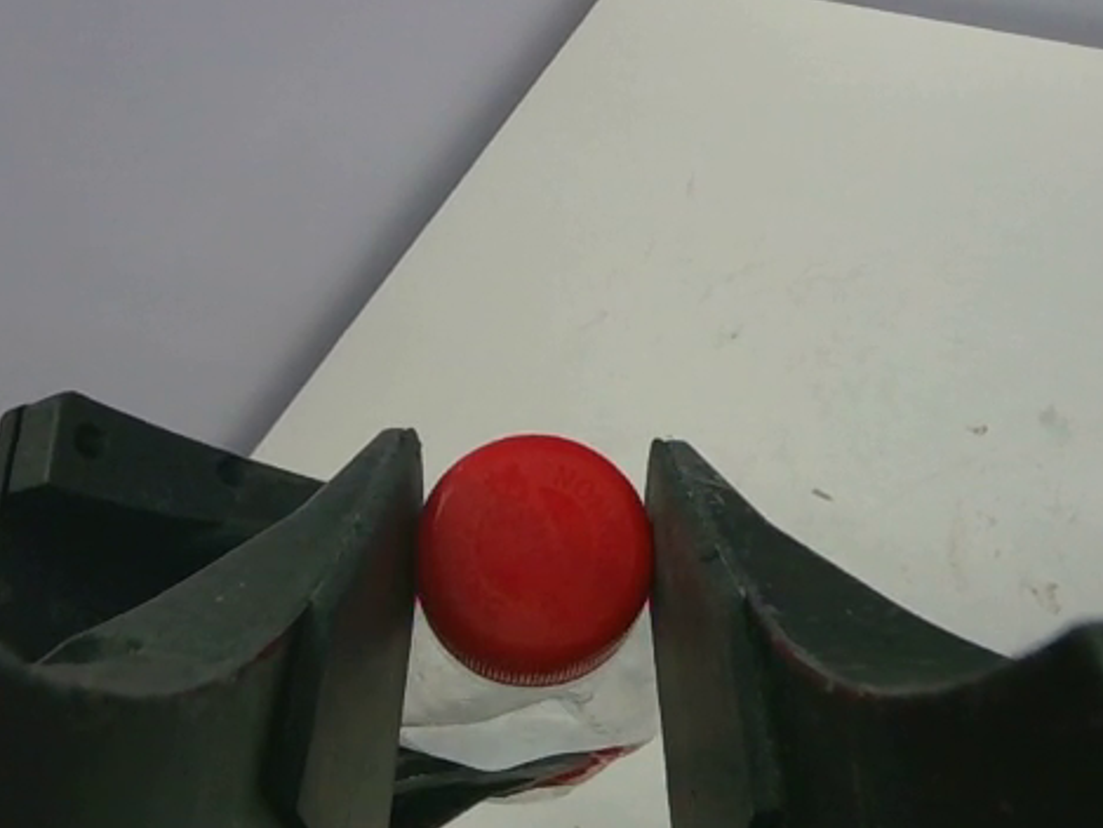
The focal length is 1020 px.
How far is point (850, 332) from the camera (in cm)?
62.6
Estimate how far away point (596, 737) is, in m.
0.21
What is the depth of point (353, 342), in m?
0.79
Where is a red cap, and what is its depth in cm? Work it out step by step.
Position in the image: (535, 528)
Endpoints: (535, 436), (535, 683)
Apparent span = 683 - 436 = 247 px
True span ~ 3.0 cm
Depth = focal length * true span / apparent span = 1020 * 3.0 / 247 = 12.4 cm
